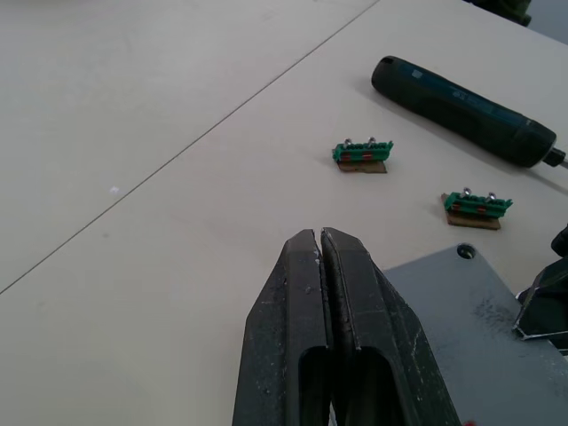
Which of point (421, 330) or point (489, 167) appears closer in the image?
point (421, 330)

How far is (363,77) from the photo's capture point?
1.173 feet

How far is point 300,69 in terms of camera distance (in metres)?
0.35

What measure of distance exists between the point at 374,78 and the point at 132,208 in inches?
9.92

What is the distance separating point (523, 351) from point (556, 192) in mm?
236

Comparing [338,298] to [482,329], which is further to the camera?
[482,329]

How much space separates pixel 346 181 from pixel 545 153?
17.4 centimetres

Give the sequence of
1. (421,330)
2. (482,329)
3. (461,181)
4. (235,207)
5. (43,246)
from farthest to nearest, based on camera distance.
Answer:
(461,181) → (235,207) → (43,246) → (482,329) → (421,330)

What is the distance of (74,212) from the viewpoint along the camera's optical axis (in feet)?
0.69

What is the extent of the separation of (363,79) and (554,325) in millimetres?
287

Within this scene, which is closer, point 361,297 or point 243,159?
point 361,297

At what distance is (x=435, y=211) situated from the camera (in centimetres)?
26.2

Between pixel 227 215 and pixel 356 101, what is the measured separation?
181 mm

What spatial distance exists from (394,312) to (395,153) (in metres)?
0.25

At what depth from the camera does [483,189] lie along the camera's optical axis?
28.5 cm

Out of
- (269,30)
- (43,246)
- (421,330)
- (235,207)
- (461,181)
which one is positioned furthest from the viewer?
(269,30)

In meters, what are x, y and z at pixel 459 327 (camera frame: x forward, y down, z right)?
(0.129, 0.043, 0.065)

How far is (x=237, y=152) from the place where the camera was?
0.27m

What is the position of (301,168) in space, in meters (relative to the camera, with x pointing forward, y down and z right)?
(0.267, -0.033, 0.013)

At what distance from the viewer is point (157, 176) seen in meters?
0.24

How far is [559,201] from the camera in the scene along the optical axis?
0.29 metres

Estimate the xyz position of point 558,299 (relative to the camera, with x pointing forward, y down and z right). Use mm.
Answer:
(139, 36, 111)

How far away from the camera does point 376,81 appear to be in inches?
13.25
